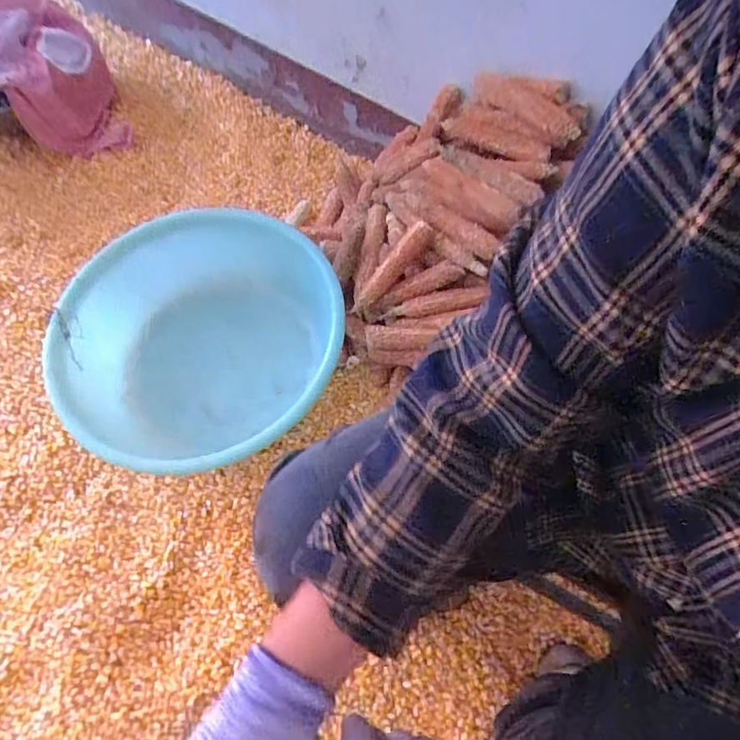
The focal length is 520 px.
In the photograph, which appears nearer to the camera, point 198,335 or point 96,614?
point 96,614

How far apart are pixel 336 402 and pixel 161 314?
304 mm

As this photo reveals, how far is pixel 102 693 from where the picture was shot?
630 millimetres

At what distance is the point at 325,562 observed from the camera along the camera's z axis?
0.983 feet

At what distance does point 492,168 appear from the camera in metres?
0.640

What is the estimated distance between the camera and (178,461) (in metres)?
0.633

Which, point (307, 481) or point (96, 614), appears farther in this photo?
point (96, 614)

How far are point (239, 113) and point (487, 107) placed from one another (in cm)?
45.0

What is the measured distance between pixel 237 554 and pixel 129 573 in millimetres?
148

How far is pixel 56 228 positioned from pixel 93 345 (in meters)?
0.263

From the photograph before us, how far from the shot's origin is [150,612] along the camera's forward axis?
2.250 feet

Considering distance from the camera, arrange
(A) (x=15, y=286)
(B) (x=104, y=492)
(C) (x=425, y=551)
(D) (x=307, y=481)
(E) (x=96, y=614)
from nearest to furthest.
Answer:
(C) (x=425, y=551) → (D) (x=307, y=481) → (E) (x=96, y=614) → (B) (x=104, y=492) → (A) (x=15, y=286)

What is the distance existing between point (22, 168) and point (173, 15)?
1.177 feet

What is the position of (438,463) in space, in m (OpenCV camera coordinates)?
(0.039, 0.053, 0.296)

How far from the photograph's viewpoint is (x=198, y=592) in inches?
27.69

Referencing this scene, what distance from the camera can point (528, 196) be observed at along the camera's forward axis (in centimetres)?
65.4

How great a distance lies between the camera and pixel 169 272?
0.772 m

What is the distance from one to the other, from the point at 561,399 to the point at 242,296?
0.649 m

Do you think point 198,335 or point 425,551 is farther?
point 198,335

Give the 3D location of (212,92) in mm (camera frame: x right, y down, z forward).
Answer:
(-258, -453, 850)

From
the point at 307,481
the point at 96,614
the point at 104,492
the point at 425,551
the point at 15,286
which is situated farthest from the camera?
the point at 15,286

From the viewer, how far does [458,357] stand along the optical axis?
308 millimetres

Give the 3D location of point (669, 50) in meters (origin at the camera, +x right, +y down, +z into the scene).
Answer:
(0.103, -0.110, 0.178)
